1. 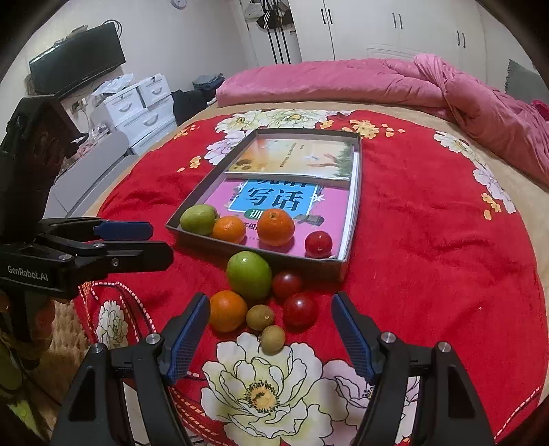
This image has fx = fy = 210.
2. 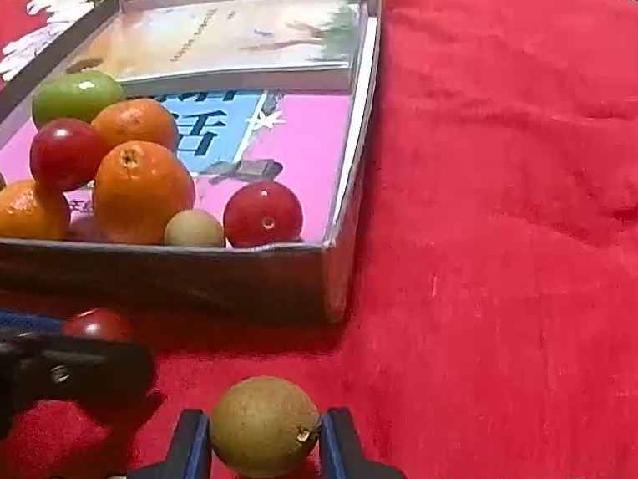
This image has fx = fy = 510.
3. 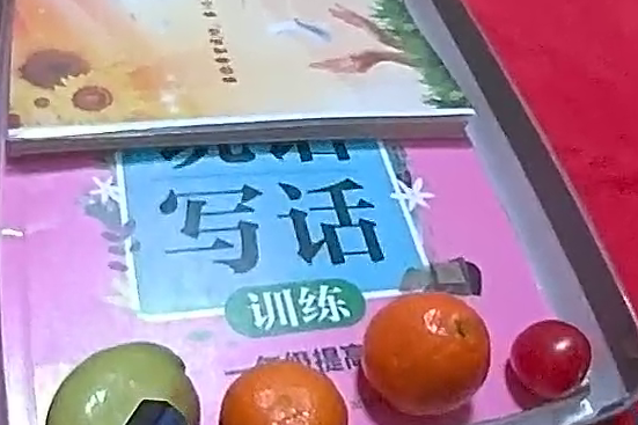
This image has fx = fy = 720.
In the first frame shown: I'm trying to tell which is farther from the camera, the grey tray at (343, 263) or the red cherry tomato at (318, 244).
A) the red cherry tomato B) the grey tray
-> A)
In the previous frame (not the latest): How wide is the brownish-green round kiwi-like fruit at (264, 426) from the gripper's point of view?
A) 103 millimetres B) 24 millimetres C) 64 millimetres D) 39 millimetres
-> B)
